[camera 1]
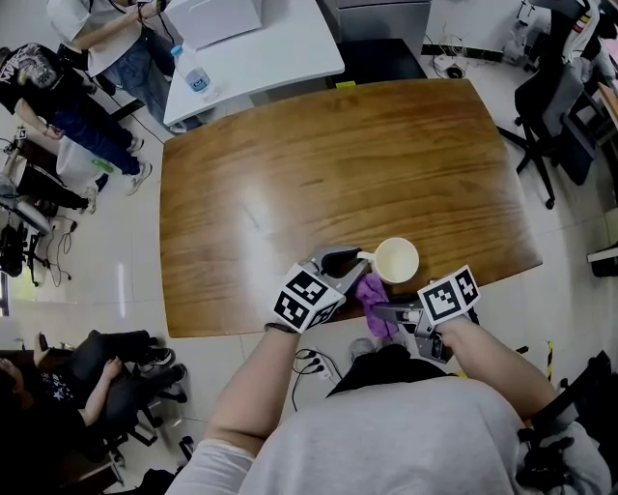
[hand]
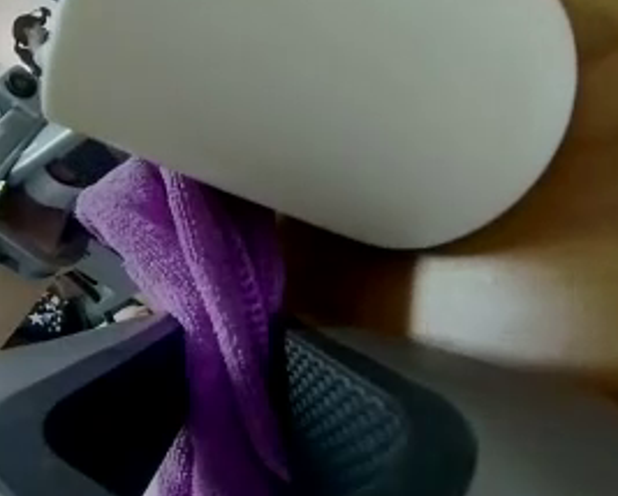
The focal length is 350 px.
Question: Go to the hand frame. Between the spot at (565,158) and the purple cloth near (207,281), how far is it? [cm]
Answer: Roughly 9.5 centimeters.

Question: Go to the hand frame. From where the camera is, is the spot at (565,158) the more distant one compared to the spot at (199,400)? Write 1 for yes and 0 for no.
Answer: 0

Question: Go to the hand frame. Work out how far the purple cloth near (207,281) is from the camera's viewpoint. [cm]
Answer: It's about 9.5 centimeters away.

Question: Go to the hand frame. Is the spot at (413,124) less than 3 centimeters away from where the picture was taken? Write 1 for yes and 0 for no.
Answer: 0

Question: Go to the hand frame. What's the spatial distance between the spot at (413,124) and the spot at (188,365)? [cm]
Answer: roughly 8.5 centimeters

